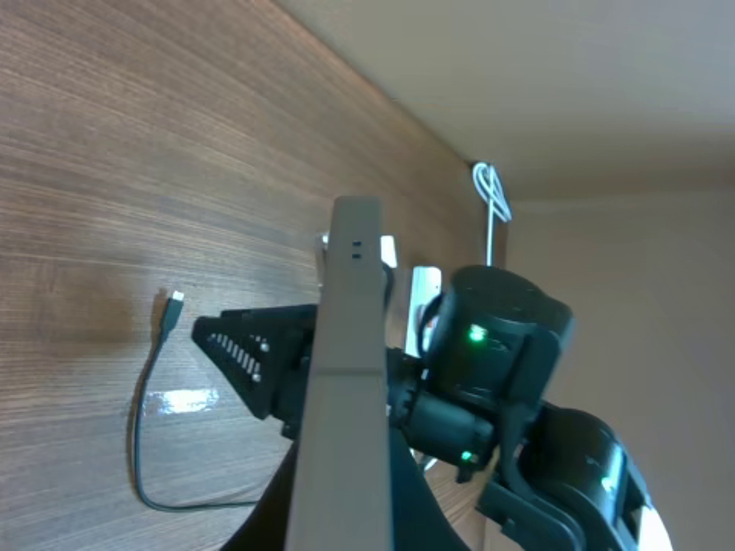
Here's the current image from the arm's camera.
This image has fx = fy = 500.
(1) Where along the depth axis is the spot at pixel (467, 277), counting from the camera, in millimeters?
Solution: About 284 millimeters.
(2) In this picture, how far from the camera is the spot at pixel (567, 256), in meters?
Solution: It's about 1.017 meters away.
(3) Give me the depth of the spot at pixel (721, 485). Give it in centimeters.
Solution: About 84.2 centimeters from the camera.
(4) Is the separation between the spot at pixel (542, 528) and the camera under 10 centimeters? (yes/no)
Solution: no
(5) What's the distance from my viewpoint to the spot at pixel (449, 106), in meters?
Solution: I'd say 0.686 meters.
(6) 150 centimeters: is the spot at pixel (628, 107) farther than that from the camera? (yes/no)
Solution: no
